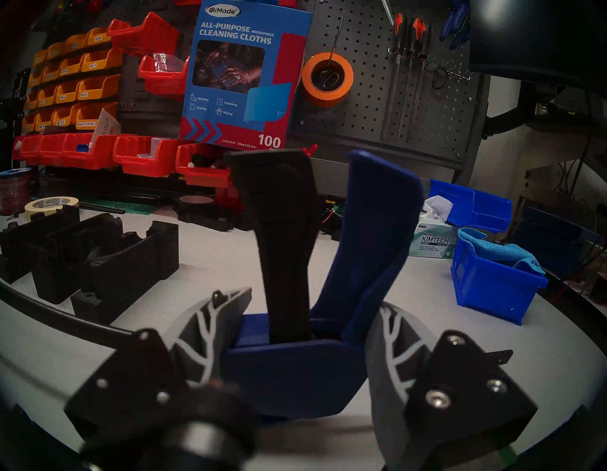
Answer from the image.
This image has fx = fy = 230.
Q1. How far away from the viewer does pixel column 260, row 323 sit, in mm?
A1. 108 mm, roughly.

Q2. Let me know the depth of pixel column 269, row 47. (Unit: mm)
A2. Somewhere near 322 mm.

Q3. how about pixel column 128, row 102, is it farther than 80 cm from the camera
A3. no

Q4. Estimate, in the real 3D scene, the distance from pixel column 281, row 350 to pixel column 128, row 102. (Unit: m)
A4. About 0.742 m apart.

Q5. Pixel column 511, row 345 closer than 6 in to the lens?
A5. no

